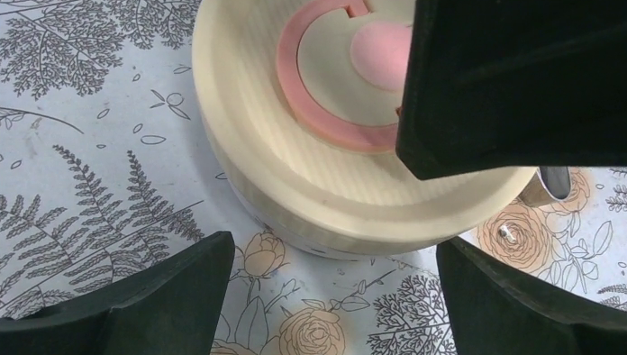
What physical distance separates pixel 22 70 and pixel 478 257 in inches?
7.65

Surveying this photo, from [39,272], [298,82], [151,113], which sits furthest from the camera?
[151,113]

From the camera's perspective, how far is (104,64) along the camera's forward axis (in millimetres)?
178

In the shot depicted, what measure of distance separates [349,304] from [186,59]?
13.2 cm

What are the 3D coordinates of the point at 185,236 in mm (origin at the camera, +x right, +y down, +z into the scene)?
(-51, 24, 159)

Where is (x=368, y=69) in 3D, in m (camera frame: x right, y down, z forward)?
(0.017, -0.032, 0.116)

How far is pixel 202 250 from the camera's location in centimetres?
12.3

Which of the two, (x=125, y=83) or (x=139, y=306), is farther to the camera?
(x=125, y=83)

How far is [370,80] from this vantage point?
11.5 cm

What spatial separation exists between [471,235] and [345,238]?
96mm

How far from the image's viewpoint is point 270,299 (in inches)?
6.10

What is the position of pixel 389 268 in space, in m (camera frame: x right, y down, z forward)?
(0.033, 0.039, 0.164)

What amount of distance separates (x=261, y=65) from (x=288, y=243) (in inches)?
2.91

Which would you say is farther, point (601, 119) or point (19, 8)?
point (19, 8)

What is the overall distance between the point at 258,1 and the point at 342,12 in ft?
0.089

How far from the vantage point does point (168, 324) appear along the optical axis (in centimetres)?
9.6

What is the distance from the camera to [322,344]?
5.98 inches

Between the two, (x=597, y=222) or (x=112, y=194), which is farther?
(x=597, y=222)

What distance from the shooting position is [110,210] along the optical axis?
0.159 m

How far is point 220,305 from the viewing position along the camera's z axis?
0.448 ft

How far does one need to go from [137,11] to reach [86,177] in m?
0.082

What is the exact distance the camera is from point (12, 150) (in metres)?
0.162

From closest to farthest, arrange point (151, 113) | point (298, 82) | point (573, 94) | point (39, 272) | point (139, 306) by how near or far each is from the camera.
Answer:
point (573, 94) → point (139, 306) → point (298, 82) → point (39, 272) → point (151, 113)
